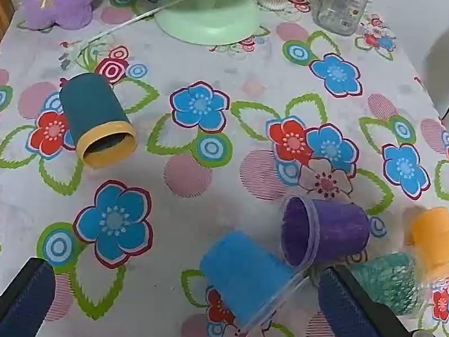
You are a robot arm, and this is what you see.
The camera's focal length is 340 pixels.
1. Give me the width of the dark teal cup, please. No need to be exact.
0.06m
2. Depth estimate for the dark teal cup, please. No need to be exact.
0.35m
